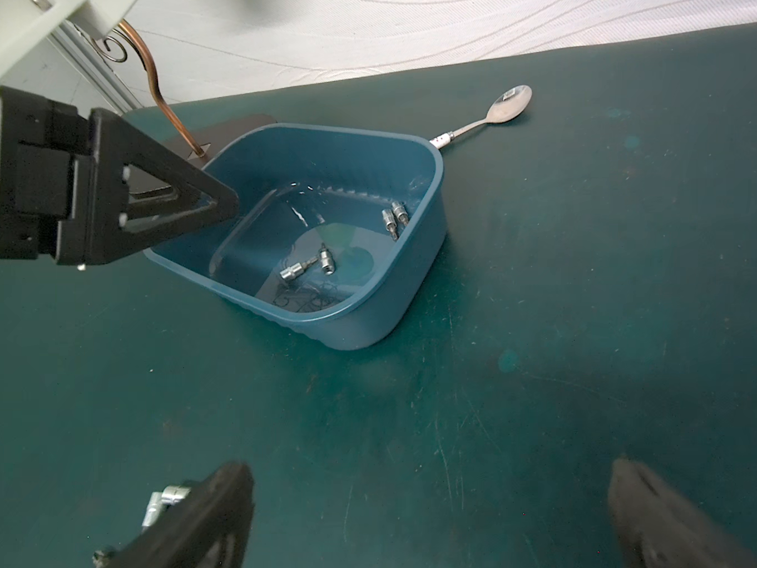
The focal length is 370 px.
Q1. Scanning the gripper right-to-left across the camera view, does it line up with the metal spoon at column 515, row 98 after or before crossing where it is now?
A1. before

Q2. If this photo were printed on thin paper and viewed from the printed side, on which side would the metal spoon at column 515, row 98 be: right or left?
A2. right

